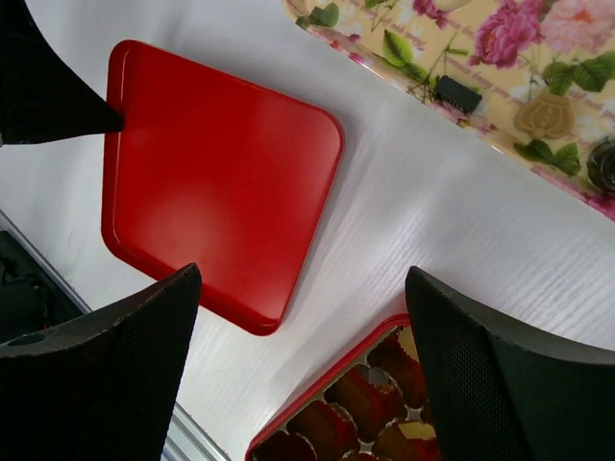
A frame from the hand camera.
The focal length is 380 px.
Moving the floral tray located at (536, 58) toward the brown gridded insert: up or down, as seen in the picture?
down
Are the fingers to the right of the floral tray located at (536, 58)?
no
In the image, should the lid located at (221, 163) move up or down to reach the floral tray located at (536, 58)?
up
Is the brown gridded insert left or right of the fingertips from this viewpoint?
right
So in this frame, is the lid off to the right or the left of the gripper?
left
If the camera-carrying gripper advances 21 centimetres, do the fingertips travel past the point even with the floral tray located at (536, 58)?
yes
